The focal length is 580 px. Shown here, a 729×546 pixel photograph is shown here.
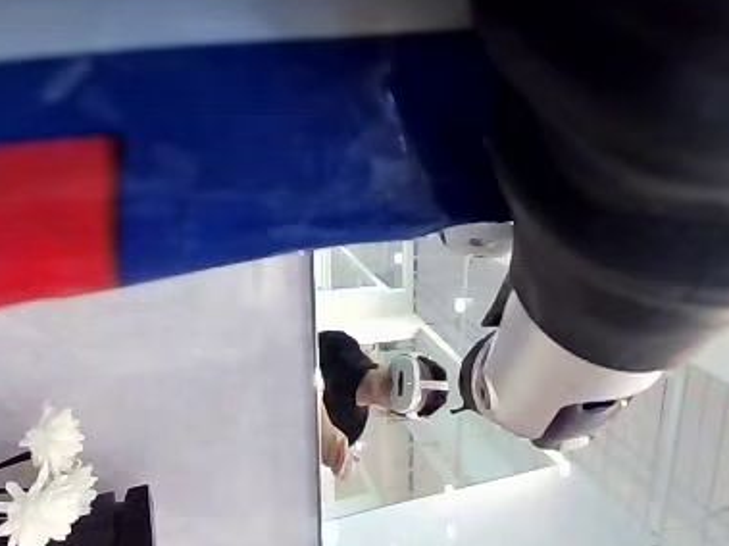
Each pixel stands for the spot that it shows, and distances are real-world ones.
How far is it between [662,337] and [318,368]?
1.270ft

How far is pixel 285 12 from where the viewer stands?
6.3 cm

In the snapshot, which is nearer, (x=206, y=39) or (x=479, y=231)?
(x=206, y=39)

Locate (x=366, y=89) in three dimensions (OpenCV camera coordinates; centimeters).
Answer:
(0.0, -2.1, 6.7)

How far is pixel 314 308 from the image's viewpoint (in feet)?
1.44

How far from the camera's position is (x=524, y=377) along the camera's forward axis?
4.62 inches

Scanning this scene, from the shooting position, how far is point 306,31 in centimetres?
6.5

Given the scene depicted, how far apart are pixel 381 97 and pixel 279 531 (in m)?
0.47

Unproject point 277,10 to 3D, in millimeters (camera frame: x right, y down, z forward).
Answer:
(-9, -28, 63)

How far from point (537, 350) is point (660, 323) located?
35 millimetres

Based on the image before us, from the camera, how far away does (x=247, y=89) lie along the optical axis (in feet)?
0.21

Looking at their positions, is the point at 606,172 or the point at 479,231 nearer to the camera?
the point at 606,172

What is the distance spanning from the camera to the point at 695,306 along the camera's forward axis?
0.229 ft

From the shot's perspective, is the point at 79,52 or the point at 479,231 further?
the point at 479,231

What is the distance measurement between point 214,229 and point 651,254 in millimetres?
51

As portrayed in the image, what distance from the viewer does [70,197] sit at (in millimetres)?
66

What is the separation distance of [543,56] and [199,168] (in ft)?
0.13

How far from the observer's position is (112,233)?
0.226ft

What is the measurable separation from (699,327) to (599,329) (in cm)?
1.4

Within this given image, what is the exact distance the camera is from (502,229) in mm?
92

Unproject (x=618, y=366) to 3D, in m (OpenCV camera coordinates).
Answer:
(0.041, 0.016, 0.089)
